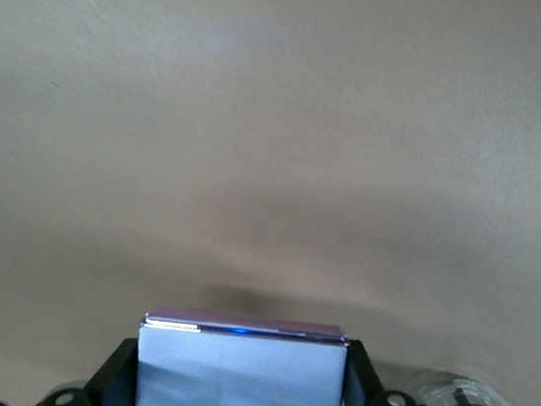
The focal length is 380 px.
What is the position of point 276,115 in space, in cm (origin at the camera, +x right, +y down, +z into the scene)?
(0.3, -4.1, 18.1)

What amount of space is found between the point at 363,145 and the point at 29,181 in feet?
0.542

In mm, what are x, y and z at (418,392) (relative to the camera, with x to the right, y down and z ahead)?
(83, 106, 207)

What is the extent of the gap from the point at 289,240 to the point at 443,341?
10.1 centimetres

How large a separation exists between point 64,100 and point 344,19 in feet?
0.447

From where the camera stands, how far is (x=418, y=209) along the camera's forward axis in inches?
7.43

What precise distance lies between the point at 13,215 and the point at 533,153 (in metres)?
0.260

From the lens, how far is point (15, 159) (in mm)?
186

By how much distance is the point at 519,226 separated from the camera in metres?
0.190

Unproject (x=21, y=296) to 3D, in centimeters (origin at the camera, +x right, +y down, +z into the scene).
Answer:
(-13.3, 5.0, 19.9)

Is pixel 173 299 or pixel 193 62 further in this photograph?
pixel 173 299

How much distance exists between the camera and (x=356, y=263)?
0.637 feet

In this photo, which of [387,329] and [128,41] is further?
[387,329]

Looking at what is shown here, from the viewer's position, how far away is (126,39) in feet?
0.576

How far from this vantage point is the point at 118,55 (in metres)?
0.177

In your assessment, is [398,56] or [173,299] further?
[173,299]

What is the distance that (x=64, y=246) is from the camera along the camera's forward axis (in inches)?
7.63

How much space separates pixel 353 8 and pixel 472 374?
20.0 centimetres

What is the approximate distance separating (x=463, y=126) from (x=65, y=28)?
191 mm

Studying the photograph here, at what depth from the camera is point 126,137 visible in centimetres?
18.3

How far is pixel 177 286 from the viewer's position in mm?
197
